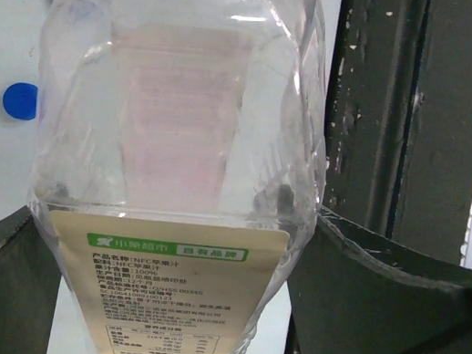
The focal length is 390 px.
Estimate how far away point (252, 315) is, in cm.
11.3
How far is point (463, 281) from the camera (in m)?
0.058
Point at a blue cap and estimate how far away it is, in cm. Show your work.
Pixel: (20, 95)
Edges: (18, 118), (21, 82)
Size in the image = sqrt((21 - 18)**2 + (118 - 82)**2) = 36 px
Actual size ~ 2.9 cm
Distance = focal length * actual size / size in the image = 390 * 2.9 / 36 = 31.4 cm
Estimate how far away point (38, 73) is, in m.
0.321
